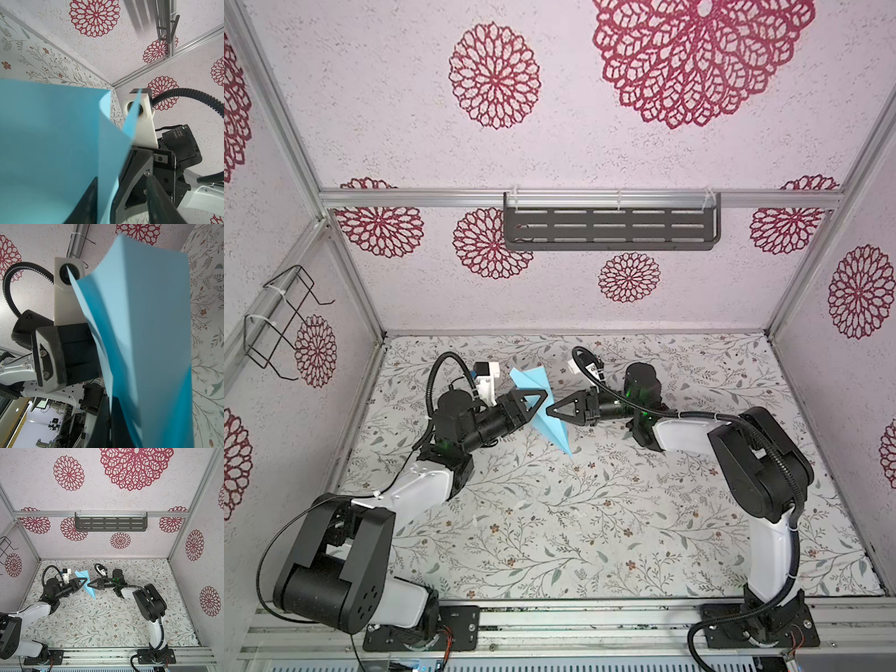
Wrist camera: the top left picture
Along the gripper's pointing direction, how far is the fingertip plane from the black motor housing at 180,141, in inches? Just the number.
4.5
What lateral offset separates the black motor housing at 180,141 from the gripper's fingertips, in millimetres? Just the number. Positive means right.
+101
